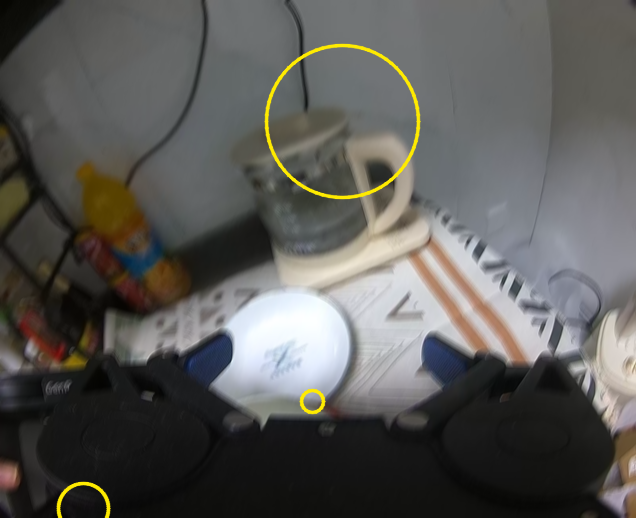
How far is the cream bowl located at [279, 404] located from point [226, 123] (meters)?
0.397 m

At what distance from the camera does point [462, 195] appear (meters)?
0.658 m

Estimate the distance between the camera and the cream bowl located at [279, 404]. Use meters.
0.198 m

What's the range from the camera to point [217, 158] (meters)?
0.432 m

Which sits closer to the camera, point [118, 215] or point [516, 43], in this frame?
point [118, 215]

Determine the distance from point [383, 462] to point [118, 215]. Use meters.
0.445 m

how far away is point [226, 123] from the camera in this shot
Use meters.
0.402 m

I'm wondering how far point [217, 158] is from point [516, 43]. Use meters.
0.681 m

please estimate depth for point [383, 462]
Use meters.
0.045 m

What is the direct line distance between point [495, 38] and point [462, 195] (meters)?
0.393 m

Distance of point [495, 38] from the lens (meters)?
0.409 m

